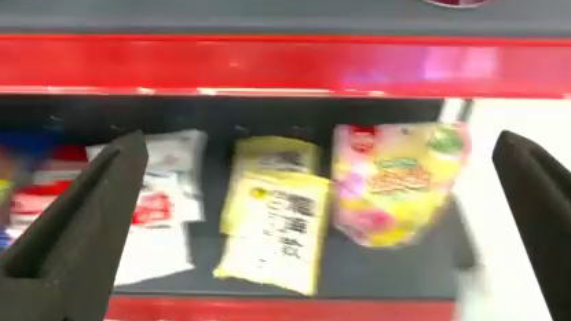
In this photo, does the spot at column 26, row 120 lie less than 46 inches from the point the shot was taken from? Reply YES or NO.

YES

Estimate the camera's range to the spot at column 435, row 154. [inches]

22.2 inches

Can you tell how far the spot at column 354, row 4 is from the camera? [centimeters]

31.7 centimeters

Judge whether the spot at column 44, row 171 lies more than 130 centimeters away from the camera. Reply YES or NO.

NO

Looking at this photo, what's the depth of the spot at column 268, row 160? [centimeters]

75.3 centimeters

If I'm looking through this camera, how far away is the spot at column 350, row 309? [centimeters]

62.6 centimeters

